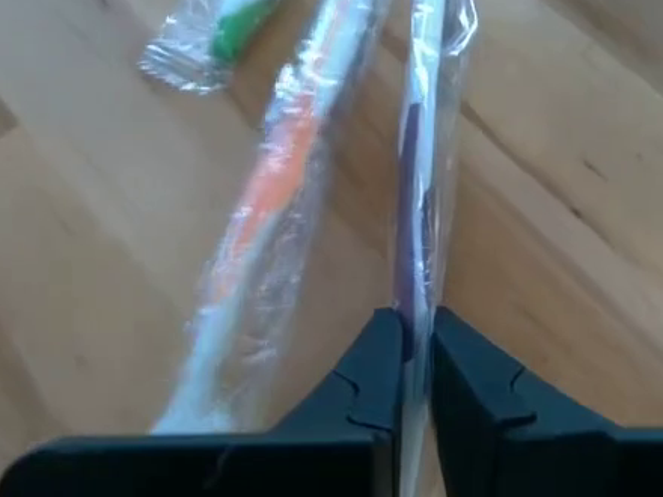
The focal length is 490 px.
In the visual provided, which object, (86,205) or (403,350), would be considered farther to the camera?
(86,205)

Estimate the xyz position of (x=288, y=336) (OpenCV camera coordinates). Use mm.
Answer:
(-10, 20, 114)

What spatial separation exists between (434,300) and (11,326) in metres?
0.098

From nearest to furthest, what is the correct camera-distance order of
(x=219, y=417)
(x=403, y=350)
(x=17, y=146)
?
(x=403, y=350) < (x=219, y=417) < (x=17, y=146)

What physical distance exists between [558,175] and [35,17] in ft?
0.493

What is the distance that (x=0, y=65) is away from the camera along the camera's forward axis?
13.8cm

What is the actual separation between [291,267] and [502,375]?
6.1 centimetres

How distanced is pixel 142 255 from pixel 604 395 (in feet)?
0.370

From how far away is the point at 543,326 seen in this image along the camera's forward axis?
0.364 ft

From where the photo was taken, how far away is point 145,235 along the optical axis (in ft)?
0.402

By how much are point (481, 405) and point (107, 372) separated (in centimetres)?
8.7

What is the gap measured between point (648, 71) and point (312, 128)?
0.310ft

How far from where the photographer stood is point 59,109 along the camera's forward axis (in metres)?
0.134

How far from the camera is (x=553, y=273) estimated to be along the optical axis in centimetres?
11.4

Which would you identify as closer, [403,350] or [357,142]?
[403,350]

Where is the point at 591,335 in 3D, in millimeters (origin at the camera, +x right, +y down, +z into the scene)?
(61, 20, 110)

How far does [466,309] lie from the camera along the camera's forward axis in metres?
0.113

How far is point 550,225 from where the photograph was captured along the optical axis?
117 mm

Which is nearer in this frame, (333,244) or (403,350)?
(403,350)

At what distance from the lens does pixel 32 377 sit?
0.115 meters

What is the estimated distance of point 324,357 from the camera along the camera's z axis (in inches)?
4.42

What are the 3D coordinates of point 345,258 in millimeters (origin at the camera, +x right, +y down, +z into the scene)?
(4, 2, 118)

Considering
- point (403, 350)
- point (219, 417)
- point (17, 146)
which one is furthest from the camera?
point (17, 146)
